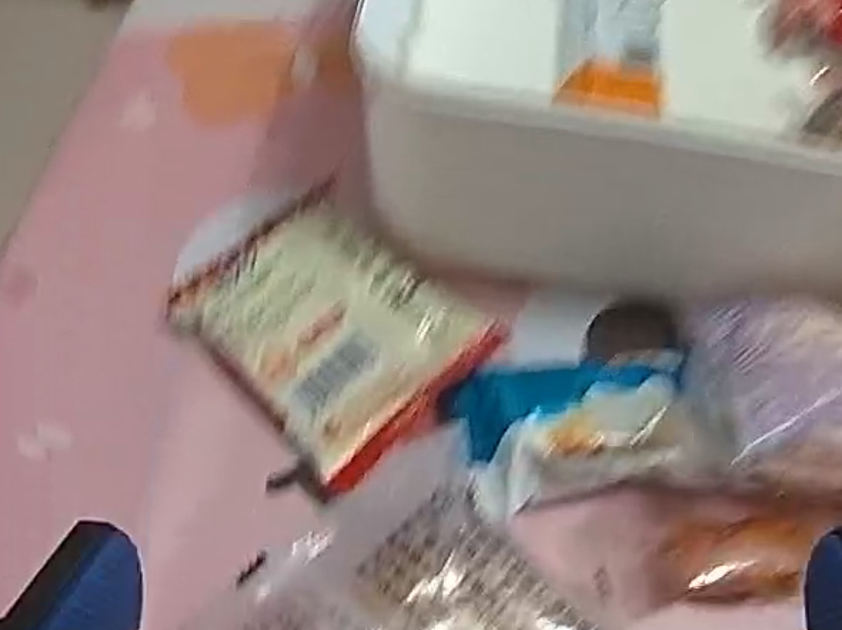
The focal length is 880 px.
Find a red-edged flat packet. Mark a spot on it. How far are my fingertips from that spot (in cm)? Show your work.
Where the fingertips would meet: at (459, 523), depth: about 13.1 cm
Red-edged flat packet: at (327, 328), depth: about 25.1 cm
Ahead = object depth - fingertip depth = 25.1 - 13.1 = 12.0 cm
Right of the fingertips: about -3.8 cm
Down from the fingertips: about -2.5 cm
Distance = sqrt(ahead^2 + right^2 + down^2) = sqrt(12.0^2 + (-3.8)^2 + (-2.5)^2) = 12.8 cm
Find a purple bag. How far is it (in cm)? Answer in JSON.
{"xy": [827, 399], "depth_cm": 21.7}
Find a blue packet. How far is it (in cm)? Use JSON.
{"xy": [570, 414], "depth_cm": 23.2}
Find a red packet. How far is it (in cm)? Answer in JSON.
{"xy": [827, 7], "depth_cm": 35.1}
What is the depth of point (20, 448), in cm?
23.5
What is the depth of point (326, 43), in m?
0.338
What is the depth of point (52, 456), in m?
0.235
